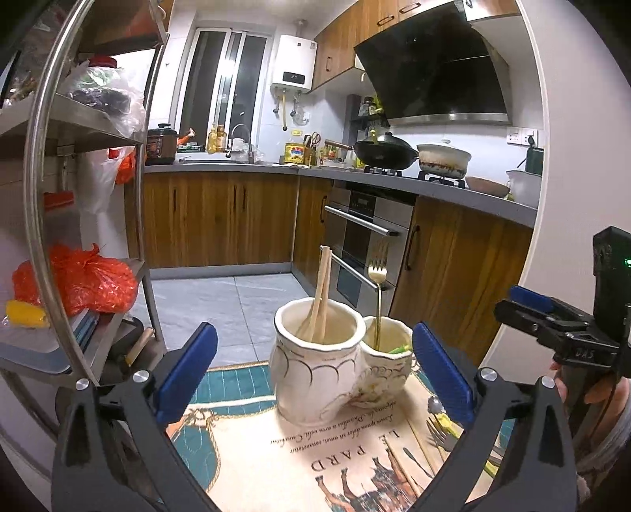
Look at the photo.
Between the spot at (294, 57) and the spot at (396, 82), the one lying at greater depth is the spot at (294, 57).
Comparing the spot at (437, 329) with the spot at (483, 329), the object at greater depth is the spot at (437, 329).
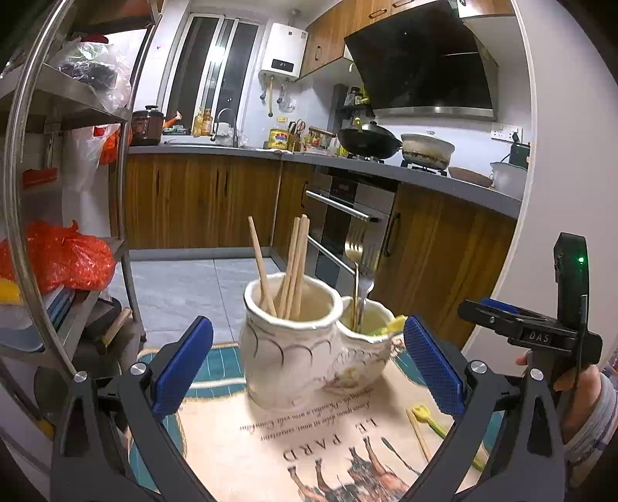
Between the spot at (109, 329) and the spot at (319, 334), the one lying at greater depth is the spot at (109, 329).
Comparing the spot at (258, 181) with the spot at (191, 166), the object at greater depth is the spot at (258, 181).
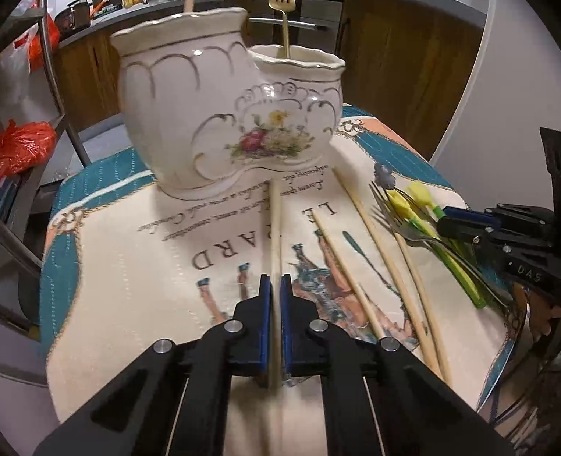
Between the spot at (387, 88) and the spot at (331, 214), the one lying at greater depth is the spot at (387, 88).
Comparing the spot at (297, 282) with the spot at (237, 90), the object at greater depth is the spot at (297, 282).
